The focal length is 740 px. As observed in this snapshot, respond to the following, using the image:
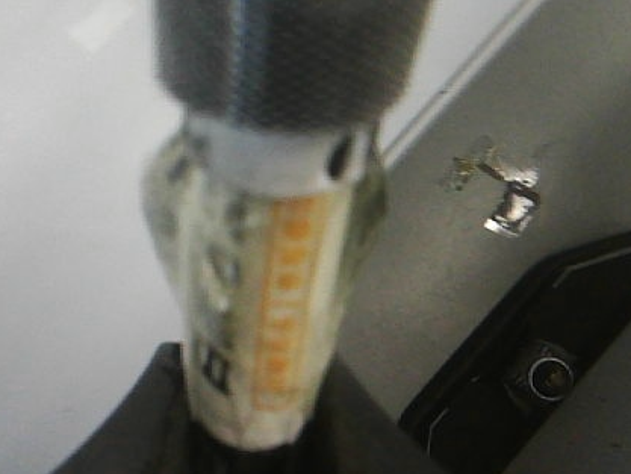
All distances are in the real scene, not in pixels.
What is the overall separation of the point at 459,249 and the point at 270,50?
3.512 ft

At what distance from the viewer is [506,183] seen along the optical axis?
1122 mm

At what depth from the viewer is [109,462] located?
3.23 inches

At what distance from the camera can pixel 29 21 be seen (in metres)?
0.225

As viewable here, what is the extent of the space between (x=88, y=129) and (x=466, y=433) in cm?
79.9

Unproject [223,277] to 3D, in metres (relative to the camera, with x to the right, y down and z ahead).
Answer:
(-0.010, 0.004, 0.081)

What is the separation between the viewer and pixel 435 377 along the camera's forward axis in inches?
42.94

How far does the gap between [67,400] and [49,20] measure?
0.576ft

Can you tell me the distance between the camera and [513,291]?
3.595ft

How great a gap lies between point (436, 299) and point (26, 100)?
3.013ft

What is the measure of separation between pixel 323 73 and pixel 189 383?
5.2 cm

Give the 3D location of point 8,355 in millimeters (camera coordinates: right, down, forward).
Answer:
(-123, 47, 289)

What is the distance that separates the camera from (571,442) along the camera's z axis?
81.9 cm

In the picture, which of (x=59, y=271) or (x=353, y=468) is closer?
(x=353, y=468)

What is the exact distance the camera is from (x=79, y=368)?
0.323 metres

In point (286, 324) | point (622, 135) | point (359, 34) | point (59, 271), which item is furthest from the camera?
point (622, 135)

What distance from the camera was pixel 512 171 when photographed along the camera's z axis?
1124 millimetres

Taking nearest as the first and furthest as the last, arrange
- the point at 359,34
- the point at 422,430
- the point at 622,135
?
the point at 359,34, the point at 422,430, the point at 622,135

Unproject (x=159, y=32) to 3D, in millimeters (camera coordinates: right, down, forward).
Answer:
(-15, -19, 69)

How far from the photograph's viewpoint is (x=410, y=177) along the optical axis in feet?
3.679

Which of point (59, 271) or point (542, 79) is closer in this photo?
point (59, 271)

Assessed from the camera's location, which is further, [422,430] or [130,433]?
[422,430]

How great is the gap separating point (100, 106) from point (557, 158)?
3.182 ft
